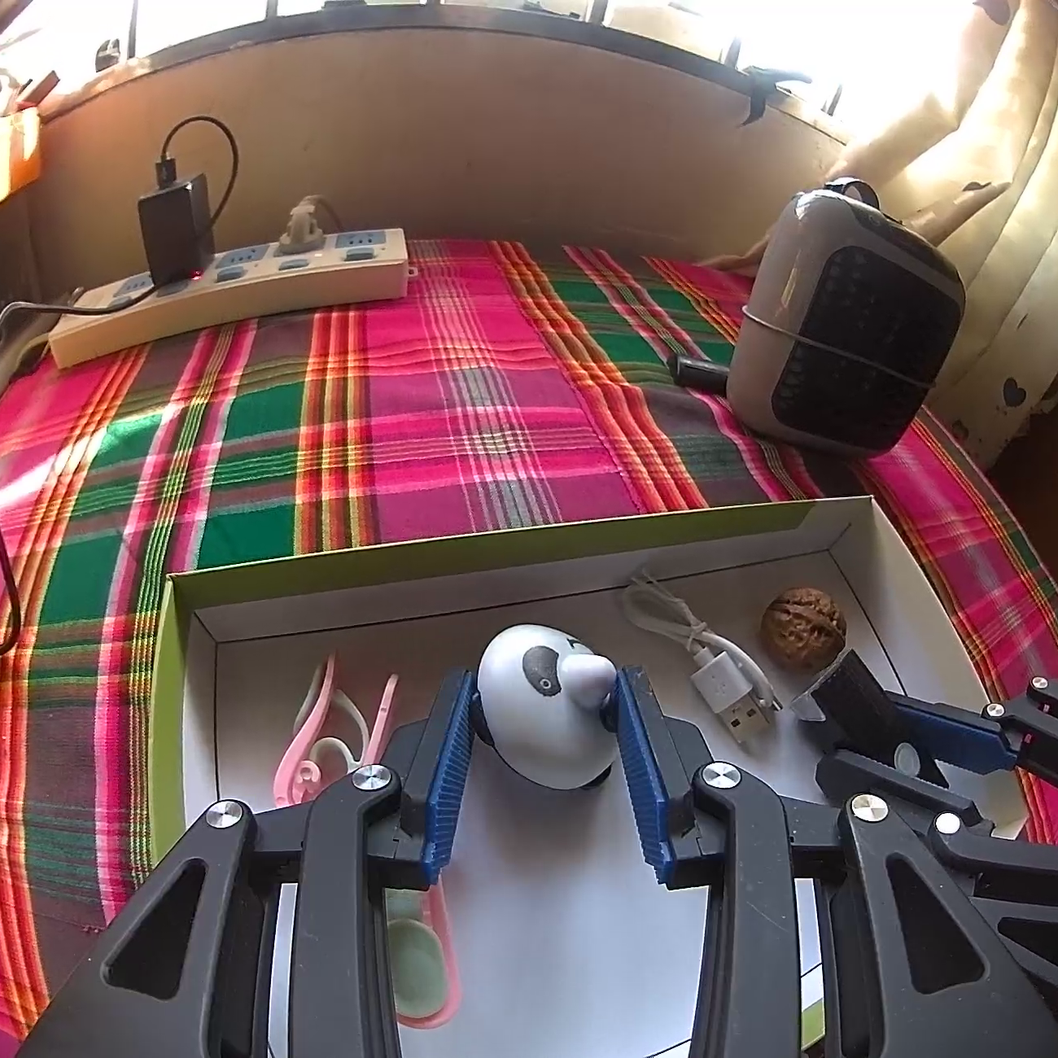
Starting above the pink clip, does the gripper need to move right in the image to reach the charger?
no

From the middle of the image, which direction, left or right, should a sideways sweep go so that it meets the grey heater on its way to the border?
right

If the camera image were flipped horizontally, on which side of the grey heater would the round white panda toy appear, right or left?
right

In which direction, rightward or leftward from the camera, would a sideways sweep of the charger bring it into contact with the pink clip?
rightward

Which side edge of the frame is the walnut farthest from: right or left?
left

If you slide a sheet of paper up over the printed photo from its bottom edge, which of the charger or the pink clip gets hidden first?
the pink clip

